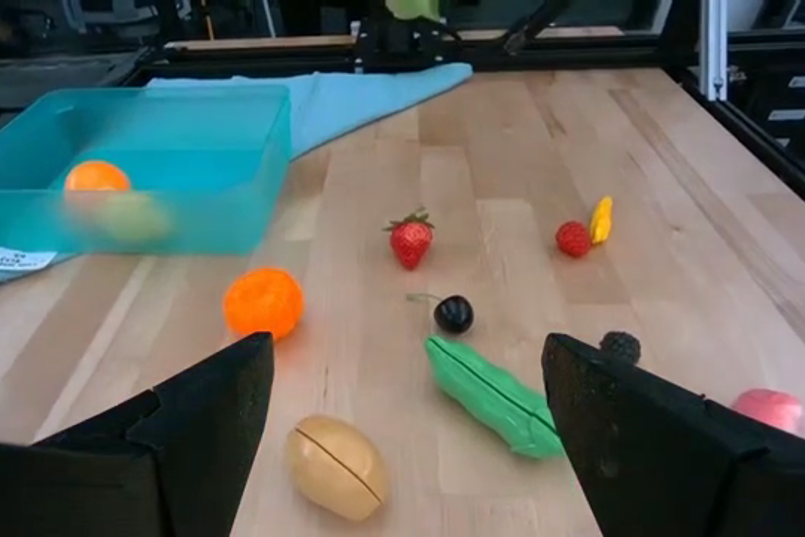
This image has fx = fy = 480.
If x runs from the photo's left edge rightward, is the strawberry at [410, 231]'s x minus the orange ball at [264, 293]'s x negative? Answer in JSON.
Answer: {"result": "no"}
Sliding the orange ball straight sideways in the image until it meets the strawberry at [410, 231], which direction would it travel: right or left? Answer in JSON.
Answer: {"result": "right"}
If the gripper traveled in a straight line from the camera to each object, which trip would be longer, the tan potato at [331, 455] or the strawberry at [410, 231]? Answer in JSON.
Answer: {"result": "the strawberry"}
